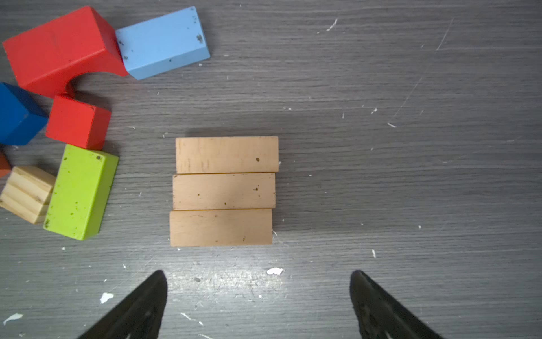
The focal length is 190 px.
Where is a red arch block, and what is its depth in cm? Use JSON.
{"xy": [58, 47], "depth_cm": 12.2}
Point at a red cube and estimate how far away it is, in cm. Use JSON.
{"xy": [78, 121], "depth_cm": 13.8}
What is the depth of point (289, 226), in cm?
15.1
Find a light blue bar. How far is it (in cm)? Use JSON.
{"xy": [162, 41], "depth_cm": 13.6}
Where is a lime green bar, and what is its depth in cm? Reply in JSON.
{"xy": [80, 191], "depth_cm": 13.9}
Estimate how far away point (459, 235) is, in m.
0.149
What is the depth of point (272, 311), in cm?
15.3
